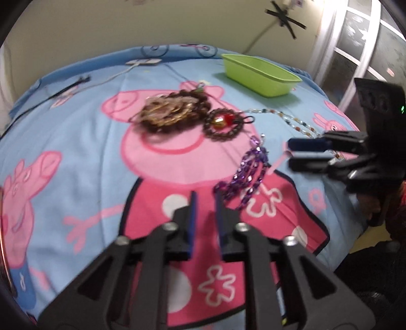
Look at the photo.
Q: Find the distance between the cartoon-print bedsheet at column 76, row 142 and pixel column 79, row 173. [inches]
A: 2.2in
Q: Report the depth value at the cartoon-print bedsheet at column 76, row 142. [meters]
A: 0.150m
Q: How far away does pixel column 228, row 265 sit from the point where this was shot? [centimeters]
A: 10.3cm
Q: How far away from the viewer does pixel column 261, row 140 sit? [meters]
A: 0.198m
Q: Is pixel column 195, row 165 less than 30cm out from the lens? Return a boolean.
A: True
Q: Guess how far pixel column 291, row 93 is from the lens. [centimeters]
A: 35.8cm
